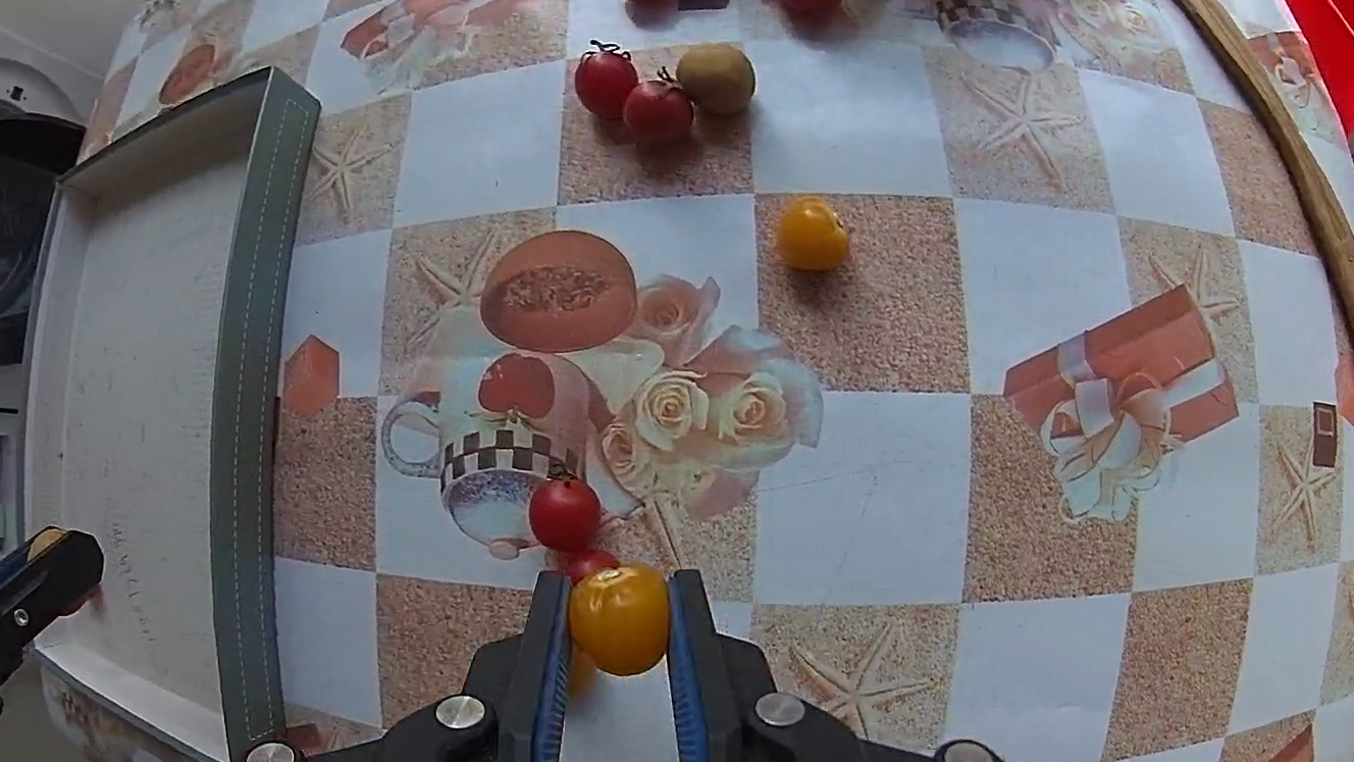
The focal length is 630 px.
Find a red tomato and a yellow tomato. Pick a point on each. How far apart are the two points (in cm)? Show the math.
Red tomato: at (565, 509), depth ≈ 17.8 cm
Yellow tomato: at (621, 605), depth ≈ 10.7 cm
Offset in the image plane ≈ 1.7 cm
Depth offset = 17.8 − 10.7 = 7.1 cm
Total distance = √(offset in the image plane² + depth offset²) = √(1.7² + 7.1²) = 7.3 cm
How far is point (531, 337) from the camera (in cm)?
20.1
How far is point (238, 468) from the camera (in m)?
0.203
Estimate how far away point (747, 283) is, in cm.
18.6
